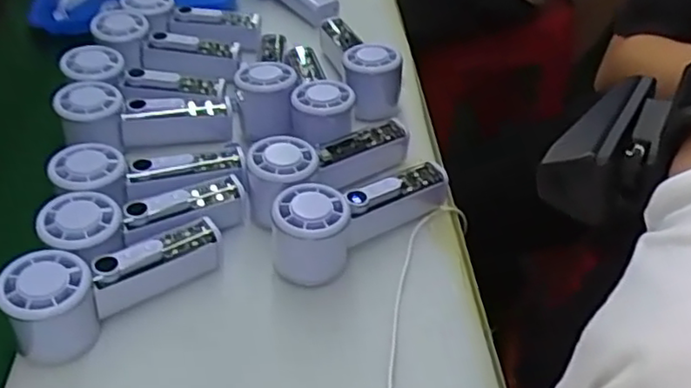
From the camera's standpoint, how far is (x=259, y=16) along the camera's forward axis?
75.8 cm

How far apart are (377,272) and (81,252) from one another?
0.712 ft

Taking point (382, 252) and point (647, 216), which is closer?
point (647, 216)

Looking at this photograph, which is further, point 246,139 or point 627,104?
point 246,139

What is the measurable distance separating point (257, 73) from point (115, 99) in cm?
12.8

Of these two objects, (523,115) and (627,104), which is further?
(523,115)

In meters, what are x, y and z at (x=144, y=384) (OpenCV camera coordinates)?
(-0.134, 0.127, 0.442)

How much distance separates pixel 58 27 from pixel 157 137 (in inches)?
10.85

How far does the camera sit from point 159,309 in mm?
485

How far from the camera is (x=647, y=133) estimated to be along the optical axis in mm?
251

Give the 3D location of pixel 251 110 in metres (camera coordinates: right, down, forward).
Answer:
(-0.087, -0.077, 0.616)

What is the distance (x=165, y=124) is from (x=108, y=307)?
0.204m

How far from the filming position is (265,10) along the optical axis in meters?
0.795

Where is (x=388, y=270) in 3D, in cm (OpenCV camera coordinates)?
(3.4, 6.1, 52.2)

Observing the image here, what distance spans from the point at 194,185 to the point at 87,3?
0.430 m

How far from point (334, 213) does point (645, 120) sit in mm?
263

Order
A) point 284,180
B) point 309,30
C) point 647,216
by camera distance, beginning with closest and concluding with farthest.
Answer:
point 647,216 < point 284,180 < point 309,30

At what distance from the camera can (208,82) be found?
65.8 centimetres

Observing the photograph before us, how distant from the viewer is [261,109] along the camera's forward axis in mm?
607

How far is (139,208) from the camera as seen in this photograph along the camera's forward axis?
50.7cm

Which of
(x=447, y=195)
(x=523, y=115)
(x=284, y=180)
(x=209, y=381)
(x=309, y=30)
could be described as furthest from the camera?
(x=523, y=115)

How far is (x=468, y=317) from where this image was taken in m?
0.485

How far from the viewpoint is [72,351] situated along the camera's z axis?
0.457m
